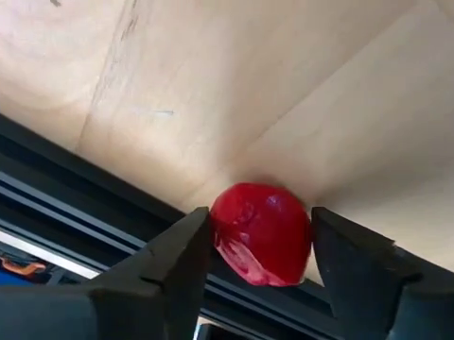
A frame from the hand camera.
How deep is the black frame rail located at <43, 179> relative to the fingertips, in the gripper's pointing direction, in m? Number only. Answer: 0.010
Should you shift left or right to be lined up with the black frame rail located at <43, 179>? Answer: left
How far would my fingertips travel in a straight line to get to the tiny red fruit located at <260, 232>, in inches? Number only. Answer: 0.5
